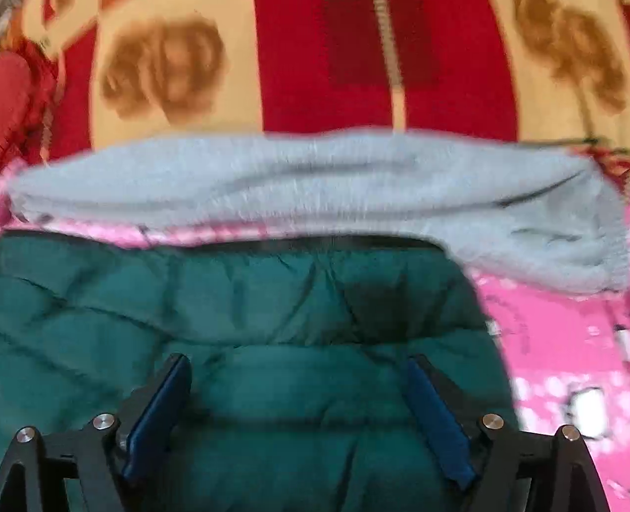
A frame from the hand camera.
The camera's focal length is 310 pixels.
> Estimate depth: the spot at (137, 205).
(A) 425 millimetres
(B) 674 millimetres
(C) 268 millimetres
C
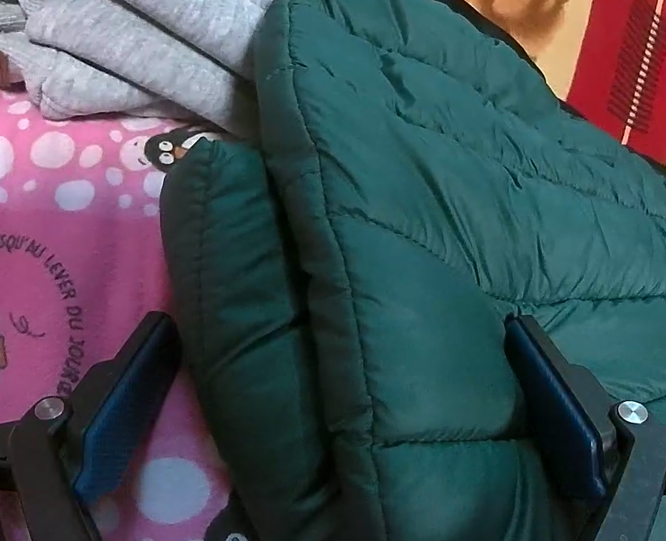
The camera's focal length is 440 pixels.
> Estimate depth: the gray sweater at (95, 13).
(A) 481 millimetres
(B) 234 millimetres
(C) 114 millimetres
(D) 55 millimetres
C
